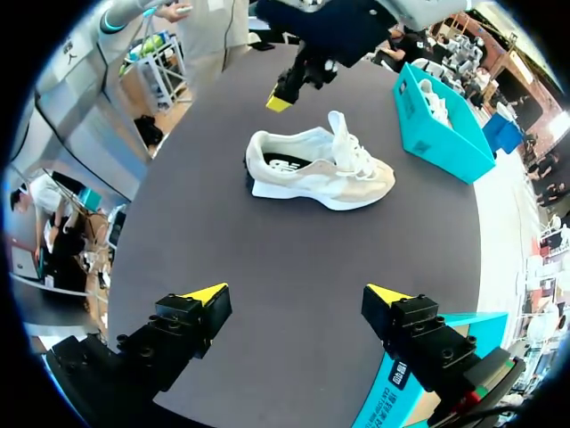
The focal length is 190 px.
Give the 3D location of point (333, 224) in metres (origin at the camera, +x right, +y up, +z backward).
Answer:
(0.068, -0.009, -0.350)

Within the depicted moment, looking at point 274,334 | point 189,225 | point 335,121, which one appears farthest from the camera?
point 189,225

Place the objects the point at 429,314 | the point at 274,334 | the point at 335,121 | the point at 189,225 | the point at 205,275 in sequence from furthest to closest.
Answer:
the point at 189,225, the point at 205,275, the point at 274,334, the point at 335,121, the point at 429,314

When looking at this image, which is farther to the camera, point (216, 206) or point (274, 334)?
point (216, 206)

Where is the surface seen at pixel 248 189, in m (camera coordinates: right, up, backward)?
(-0.098, 0.059, -0.361)

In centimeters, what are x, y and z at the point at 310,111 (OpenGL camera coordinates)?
(3.5, 29.1, -44.4)

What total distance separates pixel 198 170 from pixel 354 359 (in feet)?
1.667

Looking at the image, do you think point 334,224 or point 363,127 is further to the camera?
point 363,127

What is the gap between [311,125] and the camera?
42.6 cm

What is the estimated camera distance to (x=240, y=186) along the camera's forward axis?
0.362 m

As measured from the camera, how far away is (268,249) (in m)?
0.328

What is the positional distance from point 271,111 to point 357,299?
482 mm

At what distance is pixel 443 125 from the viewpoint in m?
0.295

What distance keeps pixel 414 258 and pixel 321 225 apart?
217 millimetres

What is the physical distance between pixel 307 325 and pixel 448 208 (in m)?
0.458

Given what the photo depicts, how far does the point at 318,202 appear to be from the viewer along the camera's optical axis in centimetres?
36.2

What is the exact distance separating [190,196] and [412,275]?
49.8 cm

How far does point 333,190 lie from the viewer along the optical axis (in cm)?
31.5

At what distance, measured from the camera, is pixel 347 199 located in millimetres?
329

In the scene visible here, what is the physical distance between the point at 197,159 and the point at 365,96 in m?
0.542

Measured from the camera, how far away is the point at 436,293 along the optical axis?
31.7 centimetres

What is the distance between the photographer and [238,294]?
0.299 meters

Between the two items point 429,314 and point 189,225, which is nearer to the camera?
point 429,314
